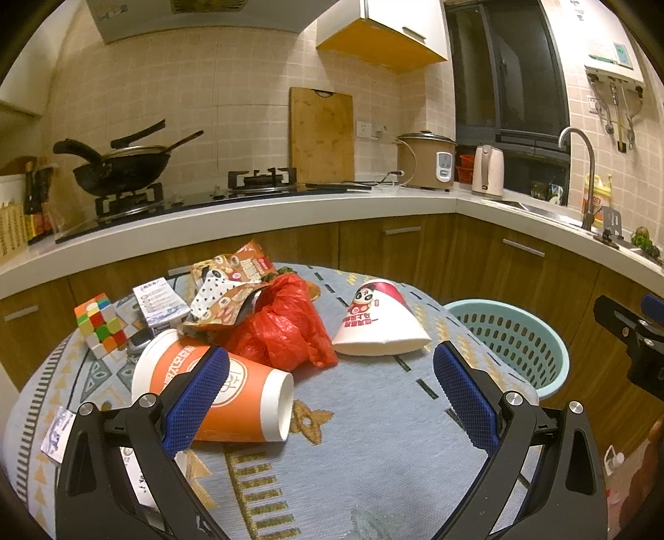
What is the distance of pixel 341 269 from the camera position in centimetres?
61.3

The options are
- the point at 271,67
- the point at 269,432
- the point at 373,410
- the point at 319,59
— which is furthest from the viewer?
the point at 319,59

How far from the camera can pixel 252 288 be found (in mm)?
223

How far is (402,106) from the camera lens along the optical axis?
1.156m

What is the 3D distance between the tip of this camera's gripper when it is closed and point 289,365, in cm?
8.2

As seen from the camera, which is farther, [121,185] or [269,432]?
[121,185]

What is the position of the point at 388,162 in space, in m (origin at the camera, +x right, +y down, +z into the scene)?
(0.304, -0.609, 1.259)

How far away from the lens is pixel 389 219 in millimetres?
636

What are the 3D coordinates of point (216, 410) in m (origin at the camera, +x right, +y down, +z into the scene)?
(-0.073, 0.086, 0.134)

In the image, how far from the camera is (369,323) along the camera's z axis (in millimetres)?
241

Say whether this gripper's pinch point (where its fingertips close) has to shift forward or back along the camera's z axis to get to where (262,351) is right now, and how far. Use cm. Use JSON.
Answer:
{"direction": "forward", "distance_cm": 6.5}

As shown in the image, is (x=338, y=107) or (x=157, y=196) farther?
(x=338, y=107)

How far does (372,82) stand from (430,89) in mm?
306

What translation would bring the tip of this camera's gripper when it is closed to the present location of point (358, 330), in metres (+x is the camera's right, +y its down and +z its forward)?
(0.026, 0.018, 0.109)

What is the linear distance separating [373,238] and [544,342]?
0.468m

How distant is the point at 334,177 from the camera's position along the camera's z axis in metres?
1.106

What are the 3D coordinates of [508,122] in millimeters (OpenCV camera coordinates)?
(938, -809, 929)

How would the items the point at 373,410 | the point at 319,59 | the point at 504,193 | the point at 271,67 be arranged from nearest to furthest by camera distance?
the point at 373,410
the point at 271,67
the point at 319,59
the point at 504,193

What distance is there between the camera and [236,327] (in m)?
0.205

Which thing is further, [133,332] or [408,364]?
[133,332]

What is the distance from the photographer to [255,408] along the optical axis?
136mm

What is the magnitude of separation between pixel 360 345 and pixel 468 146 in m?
1.468

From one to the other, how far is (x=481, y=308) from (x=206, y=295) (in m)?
0.489

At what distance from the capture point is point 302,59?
0.837m

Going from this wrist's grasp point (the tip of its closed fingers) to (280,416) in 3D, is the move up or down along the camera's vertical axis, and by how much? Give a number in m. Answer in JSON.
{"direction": "down", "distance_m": 0.068}

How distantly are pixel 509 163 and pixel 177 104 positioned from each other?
1.559m

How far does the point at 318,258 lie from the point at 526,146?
1224 mm
